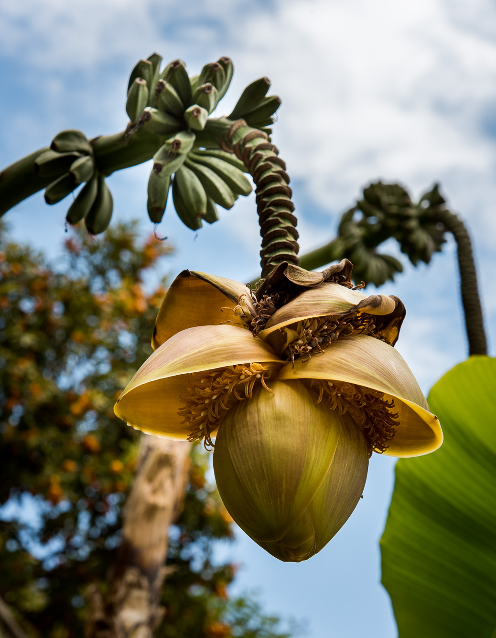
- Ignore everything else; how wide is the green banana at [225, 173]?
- 21 millimetres or so.
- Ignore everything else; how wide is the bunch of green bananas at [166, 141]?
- Something like 204 millimetres.
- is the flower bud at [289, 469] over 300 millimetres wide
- no
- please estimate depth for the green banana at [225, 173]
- 1006 millimetres from the camera.
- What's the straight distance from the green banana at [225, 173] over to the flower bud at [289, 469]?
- Just about 438 millimetres.
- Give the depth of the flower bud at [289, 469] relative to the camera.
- 698 millimetres from the camera.
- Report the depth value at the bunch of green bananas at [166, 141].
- Maybe 973 millimetres.
